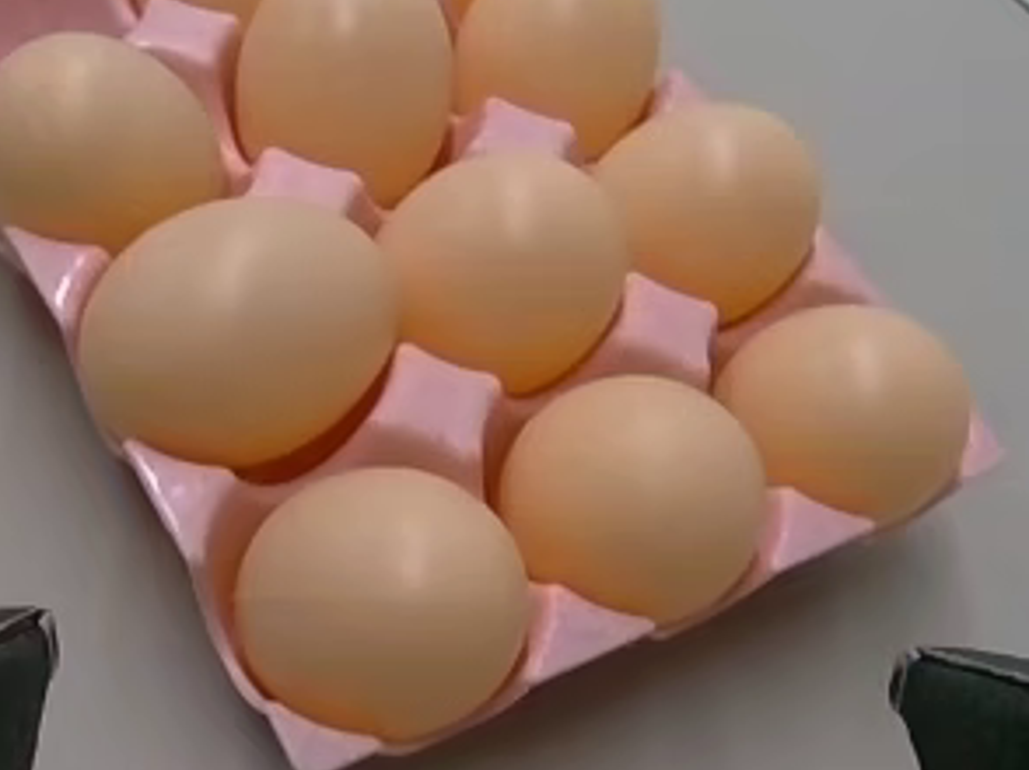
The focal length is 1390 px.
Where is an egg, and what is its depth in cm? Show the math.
Location: (383, 603)
Endpoints: (247, 556), (519, 646)
Size in pixels = √((519 − 247)² + (646 − 556)²) = 287 px
Real size ≈ 4.0 cm
Depth = focal length × real size / size in pixels = 1390 × 4.0 / 287 = 19.4 cm
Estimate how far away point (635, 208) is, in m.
0.240
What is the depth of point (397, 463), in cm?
20.9
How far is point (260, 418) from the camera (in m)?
0.200
